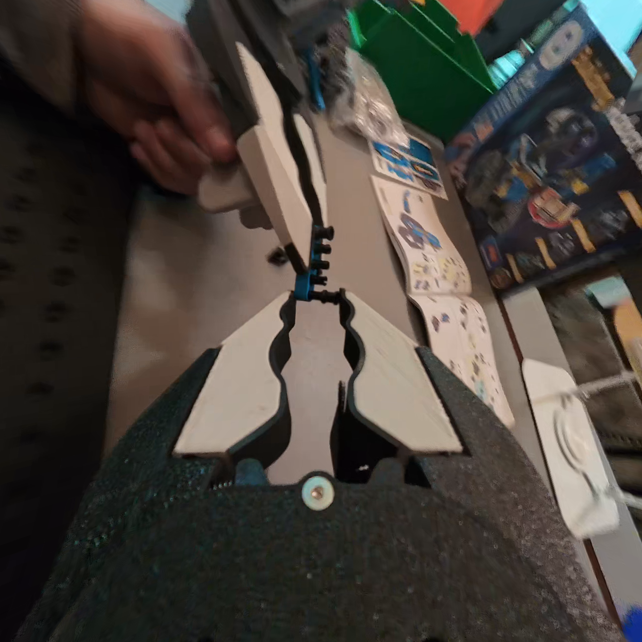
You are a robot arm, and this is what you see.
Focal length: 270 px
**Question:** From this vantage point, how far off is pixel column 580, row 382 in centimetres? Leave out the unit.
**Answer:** 218.3

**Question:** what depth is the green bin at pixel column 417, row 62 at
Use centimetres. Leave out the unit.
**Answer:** 40.8

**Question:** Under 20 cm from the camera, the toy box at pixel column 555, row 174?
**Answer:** No.

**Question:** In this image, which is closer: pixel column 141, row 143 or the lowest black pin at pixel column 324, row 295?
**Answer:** lowest black pin at pixel column 324, row 295

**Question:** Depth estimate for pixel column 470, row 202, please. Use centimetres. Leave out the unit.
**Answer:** 48.2

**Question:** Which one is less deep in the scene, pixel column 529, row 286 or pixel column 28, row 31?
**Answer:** pixel column 28, row 31

